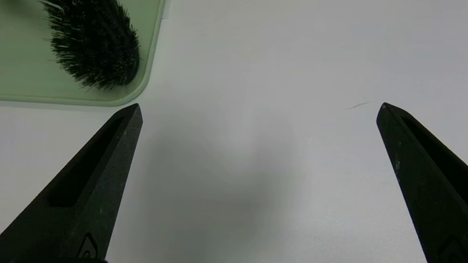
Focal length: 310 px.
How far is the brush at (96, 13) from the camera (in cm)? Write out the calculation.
Physical span ≈ 5.9 cm
Endpoints: (50, 27), (121, 6)
Span in pixels = √((121 - 50)² + (27 - 6)²) = 74 px
Depth = focal length × physical span / span in pixels = 310 × 5.9 / 74 = 24.7 cm
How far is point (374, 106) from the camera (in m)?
0.285
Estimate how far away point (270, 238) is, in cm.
24.9
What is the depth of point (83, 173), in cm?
8.4
